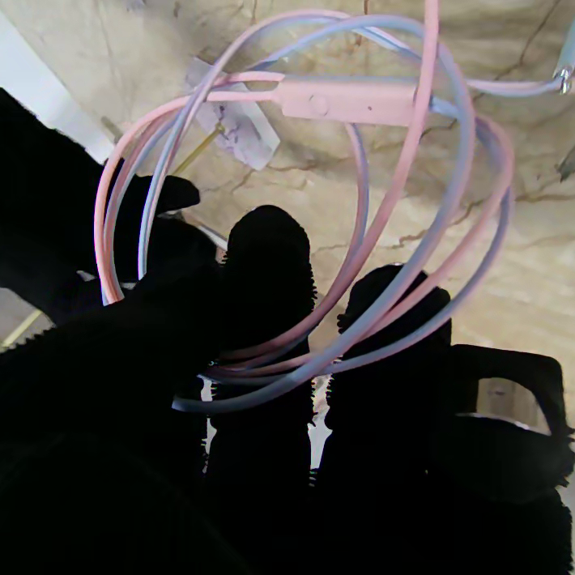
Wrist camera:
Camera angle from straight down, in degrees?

Approx. 78°

